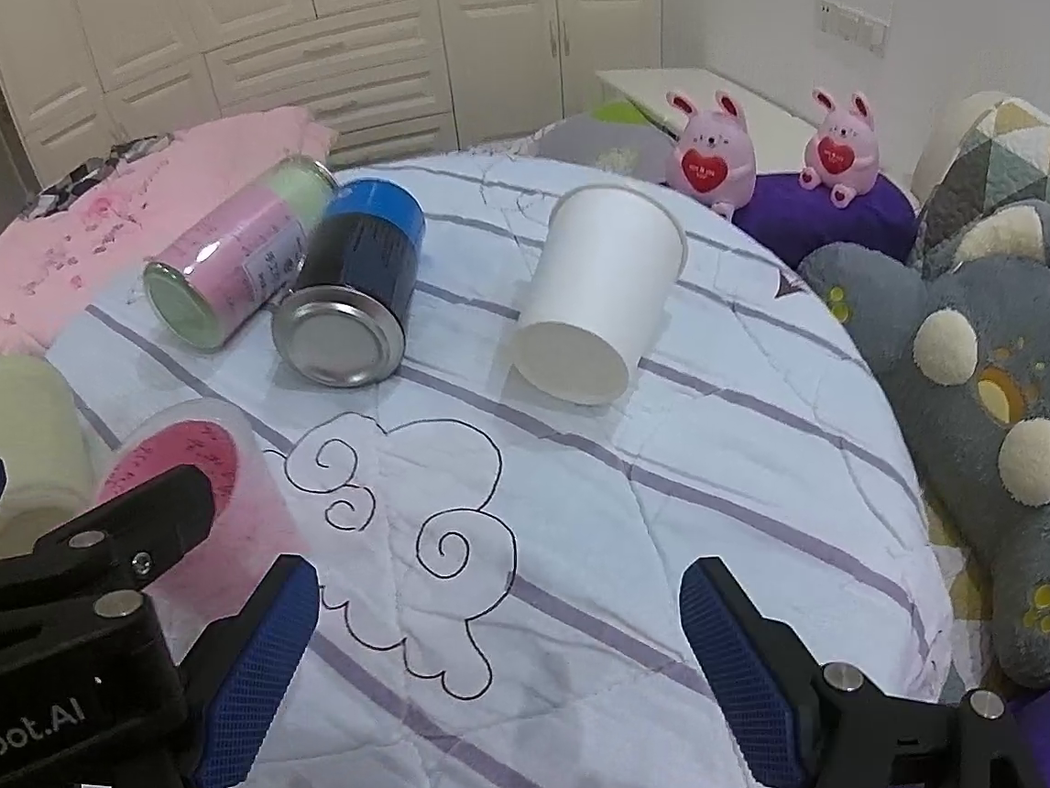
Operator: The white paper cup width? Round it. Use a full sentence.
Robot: In reality, the white paper cup is 0.06 meters wide.
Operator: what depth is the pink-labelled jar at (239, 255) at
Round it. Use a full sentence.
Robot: The depth of the pink-labelled jar at (239, 255) is 0.29 meters.
